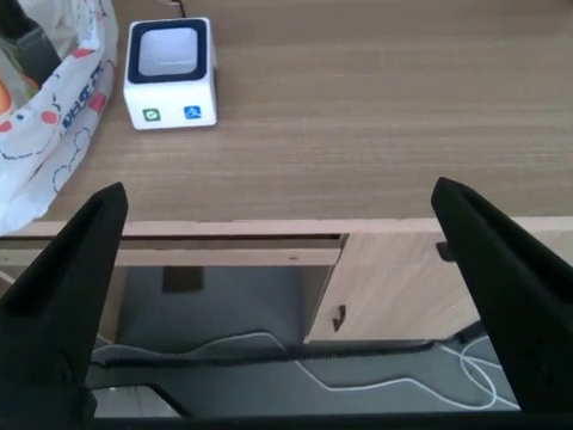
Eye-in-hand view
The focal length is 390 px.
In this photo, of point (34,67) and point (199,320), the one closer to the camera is point (34,67).
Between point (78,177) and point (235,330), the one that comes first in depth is point (78,177).
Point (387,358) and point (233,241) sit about 719 mm from each other.
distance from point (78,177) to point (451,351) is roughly 990 mm
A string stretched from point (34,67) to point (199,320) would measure 779 mm.
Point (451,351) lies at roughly 1041 mm from the camera.
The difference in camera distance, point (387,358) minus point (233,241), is 552 mm.
